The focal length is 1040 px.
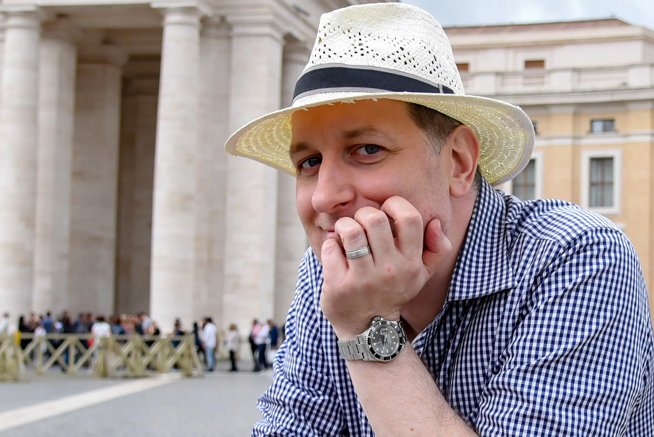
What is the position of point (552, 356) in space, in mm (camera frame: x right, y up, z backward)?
(314, -191, -1420)

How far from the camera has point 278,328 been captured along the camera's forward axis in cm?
3037

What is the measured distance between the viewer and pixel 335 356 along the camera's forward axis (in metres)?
1.76

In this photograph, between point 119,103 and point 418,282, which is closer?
point 418,282

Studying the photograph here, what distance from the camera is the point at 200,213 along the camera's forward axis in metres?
29.1

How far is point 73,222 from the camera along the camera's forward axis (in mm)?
33134

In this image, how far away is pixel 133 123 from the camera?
3793cm

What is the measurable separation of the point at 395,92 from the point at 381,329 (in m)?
0.35

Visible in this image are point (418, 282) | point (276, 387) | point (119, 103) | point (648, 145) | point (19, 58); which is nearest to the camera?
point (418, 282)

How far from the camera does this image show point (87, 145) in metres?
33.8

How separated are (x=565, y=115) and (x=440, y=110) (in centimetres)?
4580

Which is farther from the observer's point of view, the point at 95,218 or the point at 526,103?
the point at 526,103

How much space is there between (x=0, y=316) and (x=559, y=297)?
92.9 feet

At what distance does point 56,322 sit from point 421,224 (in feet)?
90.2

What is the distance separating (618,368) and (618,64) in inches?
1890

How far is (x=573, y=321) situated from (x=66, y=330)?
2824 centimetres

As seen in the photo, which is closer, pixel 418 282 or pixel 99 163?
pixel 418 282

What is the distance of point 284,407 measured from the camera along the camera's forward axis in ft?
6.00

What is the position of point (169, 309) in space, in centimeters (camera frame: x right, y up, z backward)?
(-400, -237, -2751)

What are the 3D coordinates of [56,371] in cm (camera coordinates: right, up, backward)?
(-647, -372, -2597)

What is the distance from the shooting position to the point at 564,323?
1447 millimetres

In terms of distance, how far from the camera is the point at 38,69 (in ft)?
97.8

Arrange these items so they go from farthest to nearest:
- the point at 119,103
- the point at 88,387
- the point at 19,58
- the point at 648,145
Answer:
1. the point at 648,145
2. the point at 119,103
3. the point at 19,58
4. the point at 88,387
